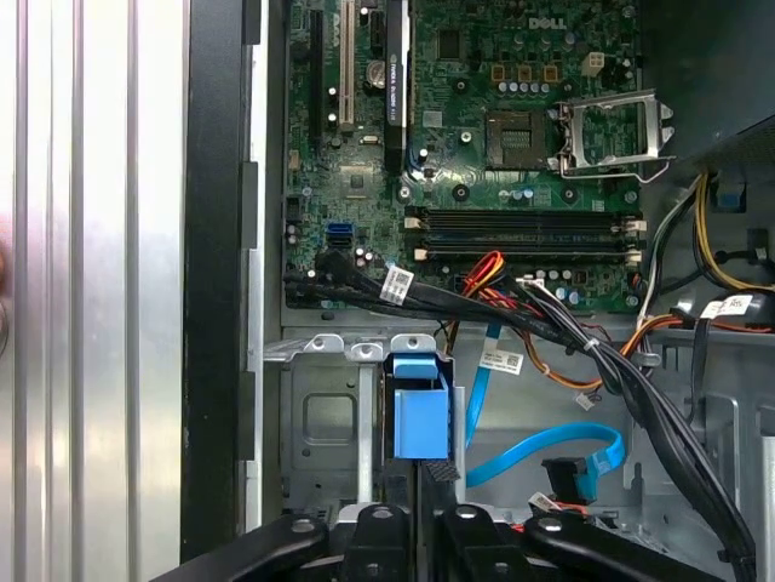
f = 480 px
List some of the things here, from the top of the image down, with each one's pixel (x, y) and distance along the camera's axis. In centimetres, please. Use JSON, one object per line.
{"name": "black RAM slot", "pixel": [314, 85], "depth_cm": 32.6}
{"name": "green motherboard", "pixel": [424, 138], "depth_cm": 33.1}
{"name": "metal CPU socket bracket", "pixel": [572, 161], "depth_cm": 32.9}
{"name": "black RAM slot", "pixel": [441, 221], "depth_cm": 32.2}
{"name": "black RAM slot", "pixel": [474, 228], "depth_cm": 32.0}
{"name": "yellow wire", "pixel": [705, 249], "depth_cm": 30.5}
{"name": "black RAM slot", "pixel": [447, 251], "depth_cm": 31.3}
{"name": "blue plastic latch", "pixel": [406, 366], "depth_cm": 18.1}
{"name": "blue plastic latch", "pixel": [422, 417], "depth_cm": 18.5}
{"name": "black cable bundle", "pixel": [679, 451], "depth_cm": 22.2}

